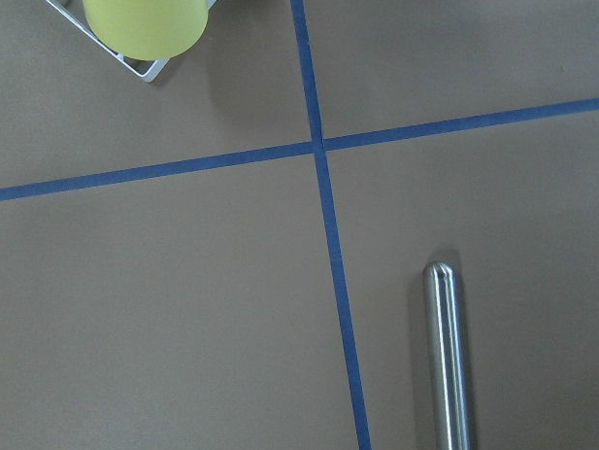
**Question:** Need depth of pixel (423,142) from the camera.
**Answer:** 36.5 cm

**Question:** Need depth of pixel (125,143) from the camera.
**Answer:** 36.8 cm

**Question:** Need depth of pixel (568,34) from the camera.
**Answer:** 36.4 cm

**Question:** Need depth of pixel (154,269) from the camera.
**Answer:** 36.6 cm

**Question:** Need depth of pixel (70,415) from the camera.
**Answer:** 36.6 cm

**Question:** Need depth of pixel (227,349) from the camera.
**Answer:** 36.5 cm

